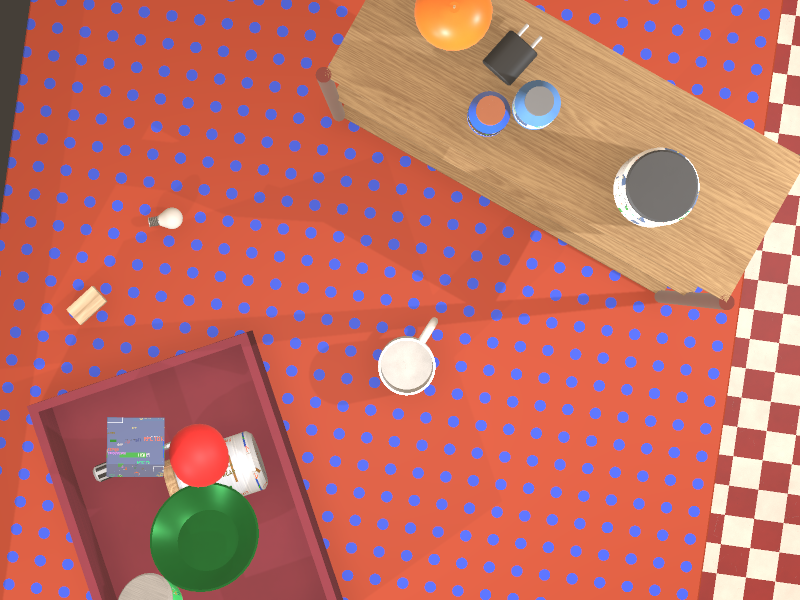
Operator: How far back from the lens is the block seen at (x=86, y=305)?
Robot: ~309cm.
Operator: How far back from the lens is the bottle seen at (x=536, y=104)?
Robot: ~238cm.
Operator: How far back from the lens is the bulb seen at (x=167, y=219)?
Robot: ~308cm.
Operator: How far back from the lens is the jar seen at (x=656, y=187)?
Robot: ~236cm.
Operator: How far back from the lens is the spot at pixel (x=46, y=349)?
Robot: ~311cm.
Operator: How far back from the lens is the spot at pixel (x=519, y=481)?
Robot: ~311cm.
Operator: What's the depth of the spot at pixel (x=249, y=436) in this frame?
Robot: ~305cm.
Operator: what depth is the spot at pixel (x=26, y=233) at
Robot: ~310cm.
